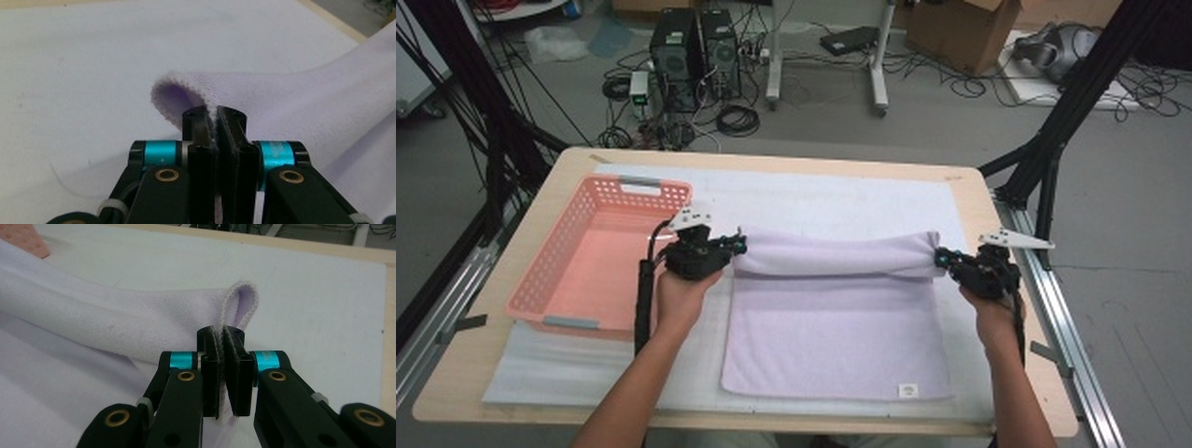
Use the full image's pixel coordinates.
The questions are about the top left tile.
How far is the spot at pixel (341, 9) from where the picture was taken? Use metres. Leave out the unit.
2.531
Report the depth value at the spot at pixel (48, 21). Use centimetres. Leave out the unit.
28.1
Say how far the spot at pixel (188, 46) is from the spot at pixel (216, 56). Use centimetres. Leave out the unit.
3.4
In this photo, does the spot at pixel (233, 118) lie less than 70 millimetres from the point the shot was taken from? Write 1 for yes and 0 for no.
0
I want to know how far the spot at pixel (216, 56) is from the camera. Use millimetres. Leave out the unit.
321
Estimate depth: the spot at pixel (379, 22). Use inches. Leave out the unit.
101.1
